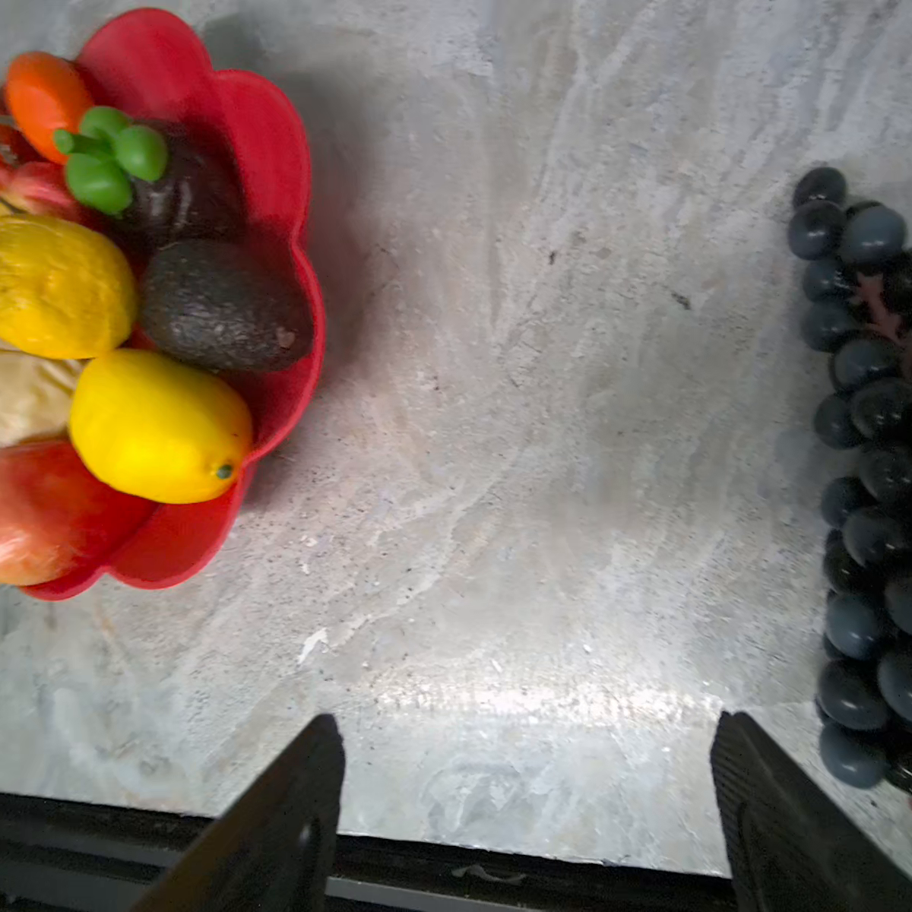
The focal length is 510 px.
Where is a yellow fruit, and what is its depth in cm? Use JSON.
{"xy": [159, 419], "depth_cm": 20.9}
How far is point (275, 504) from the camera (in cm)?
26.5
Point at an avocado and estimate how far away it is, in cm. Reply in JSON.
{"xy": [225, 315], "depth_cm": 21.0}
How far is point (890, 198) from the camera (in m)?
0.193
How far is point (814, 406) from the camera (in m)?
0.198
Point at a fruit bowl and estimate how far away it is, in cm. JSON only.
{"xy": [144, 61], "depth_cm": 24.4}
